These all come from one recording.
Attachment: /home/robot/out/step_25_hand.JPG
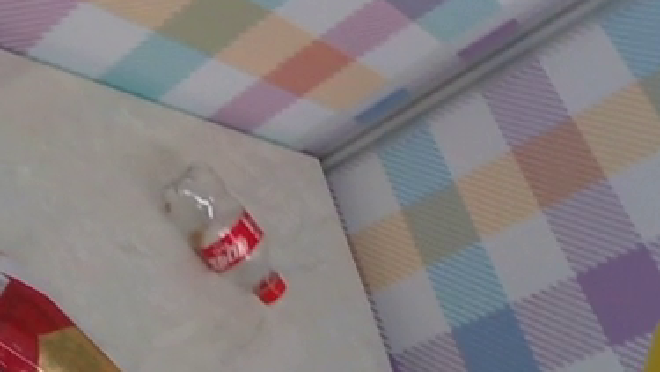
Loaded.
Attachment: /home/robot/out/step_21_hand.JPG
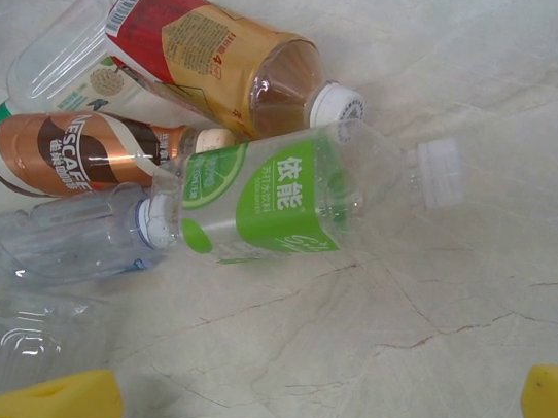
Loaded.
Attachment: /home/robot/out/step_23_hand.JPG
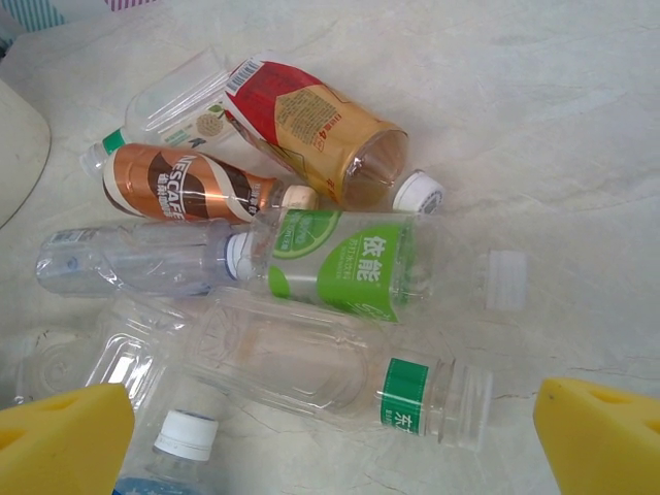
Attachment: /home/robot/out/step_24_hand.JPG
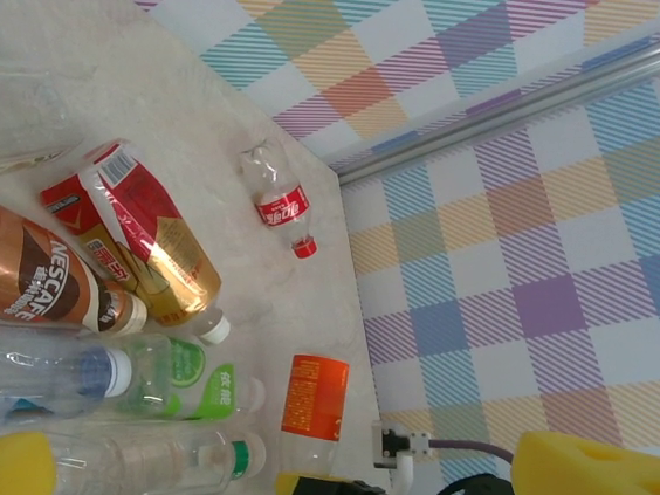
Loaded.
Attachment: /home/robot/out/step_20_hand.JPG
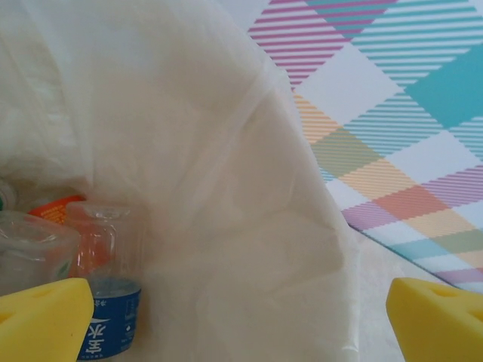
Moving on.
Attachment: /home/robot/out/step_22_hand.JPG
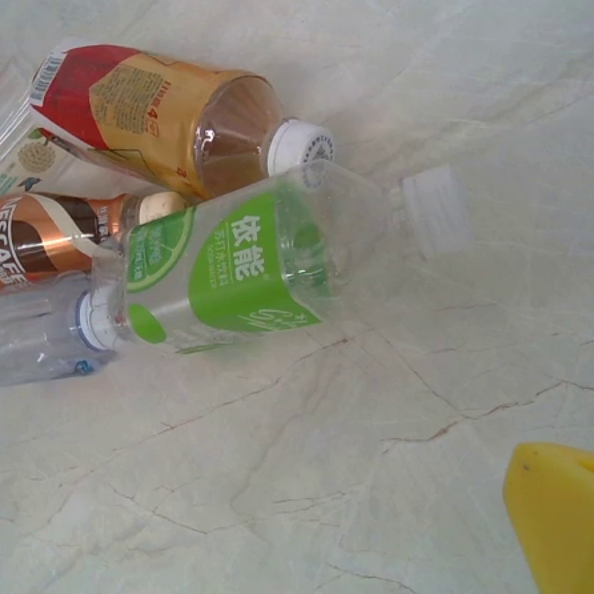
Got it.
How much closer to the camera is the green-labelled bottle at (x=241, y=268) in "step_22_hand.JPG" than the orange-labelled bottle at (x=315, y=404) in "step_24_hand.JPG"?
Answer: 222 mm
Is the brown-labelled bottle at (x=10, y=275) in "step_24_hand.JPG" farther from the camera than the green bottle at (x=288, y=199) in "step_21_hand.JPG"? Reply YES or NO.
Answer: YES
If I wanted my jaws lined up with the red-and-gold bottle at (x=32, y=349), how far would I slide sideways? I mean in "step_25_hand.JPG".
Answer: left by 157 mm
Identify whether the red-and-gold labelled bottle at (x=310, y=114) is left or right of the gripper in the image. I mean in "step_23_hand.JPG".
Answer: left
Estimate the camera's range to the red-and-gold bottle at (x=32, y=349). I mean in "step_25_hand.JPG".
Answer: roughly 415 mm
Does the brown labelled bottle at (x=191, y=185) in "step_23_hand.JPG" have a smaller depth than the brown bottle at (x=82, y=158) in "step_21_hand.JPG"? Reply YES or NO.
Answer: NO
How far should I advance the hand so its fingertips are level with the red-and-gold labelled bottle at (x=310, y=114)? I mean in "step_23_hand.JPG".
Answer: roughly 209 mm
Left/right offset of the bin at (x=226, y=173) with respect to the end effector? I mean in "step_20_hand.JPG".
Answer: left by 7 mm
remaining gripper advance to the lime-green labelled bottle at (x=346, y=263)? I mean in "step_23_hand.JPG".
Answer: roughly 126 mm
